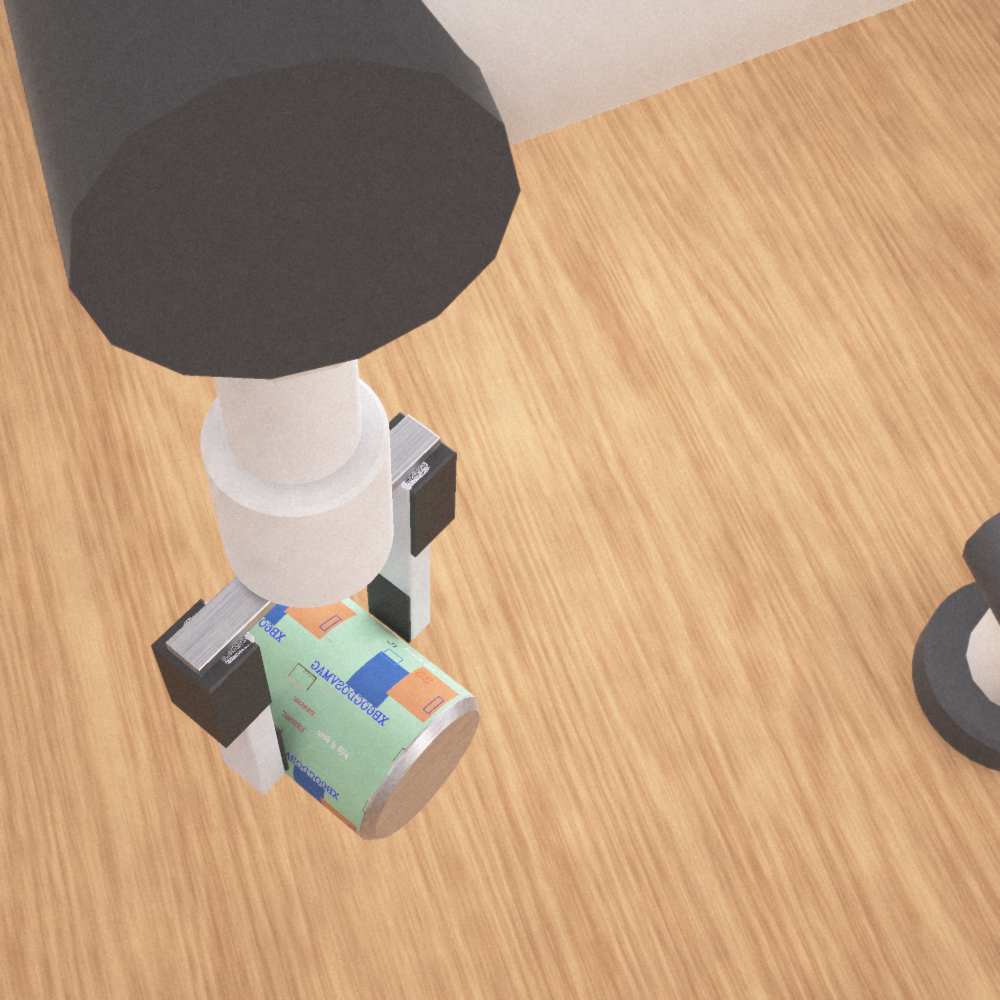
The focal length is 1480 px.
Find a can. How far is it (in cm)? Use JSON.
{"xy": [361, 714], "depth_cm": 58.8}
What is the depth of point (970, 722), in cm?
91.2
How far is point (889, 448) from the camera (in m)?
1.053
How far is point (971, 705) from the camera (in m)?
0.917
